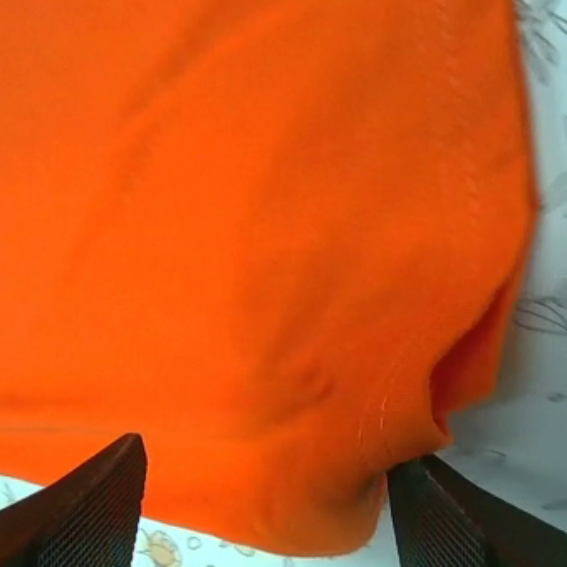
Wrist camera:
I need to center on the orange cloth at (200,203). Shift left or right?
Left.
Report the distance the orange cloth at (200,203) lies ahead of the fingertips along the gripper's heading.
6.1 centimeters.
